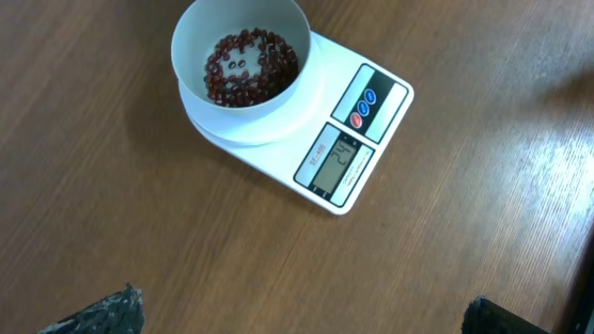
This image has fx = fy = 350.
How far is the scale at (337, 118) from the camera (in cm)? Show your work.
Actual span ≈ 15.4 cm
Edge pixels: (253, 167), (327, 39)
Apparent span = √((327 − 253)² + (167 − 39)²) = 148 px
Distance = focal length × actual span ÷ apparent span = 350 × 15.4 ÷ 148 = 36.4 cm
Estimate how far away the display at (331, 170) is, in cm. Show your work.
Actual span ≈ 5.1 cm
Edge pixels: (321, 188), (347, 144)
Apparent span = √((347 − 321)² + (188 − 144)²) = 51 px
Distance = focal length × actual span ÷ apparent span = 350 × 5.1 ÷ 51 = 35.0 cm
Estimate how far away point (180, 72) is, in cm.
29.1
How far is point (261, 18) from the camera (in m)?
0.331
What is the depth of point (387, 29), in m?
0.383
